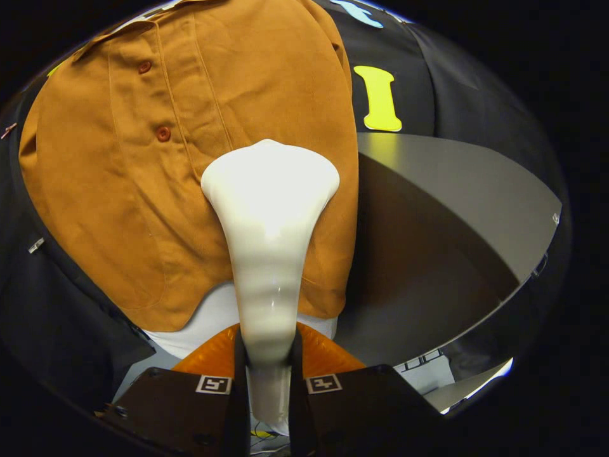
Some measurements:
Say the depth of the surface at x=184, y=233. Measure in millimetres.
~175mm.
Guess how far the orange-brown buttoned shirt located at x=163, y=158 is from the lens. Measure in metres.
~0.139m.
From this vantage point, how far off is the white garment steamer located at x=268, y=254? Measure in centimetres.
~11.6cm.
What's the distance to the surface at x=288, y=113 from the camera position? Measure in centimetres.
~14.6cm.
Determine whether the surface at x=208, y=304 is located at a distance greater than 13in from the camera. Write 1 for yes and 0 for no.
0
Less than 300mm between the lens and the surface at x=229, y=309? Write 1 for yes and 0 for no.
1
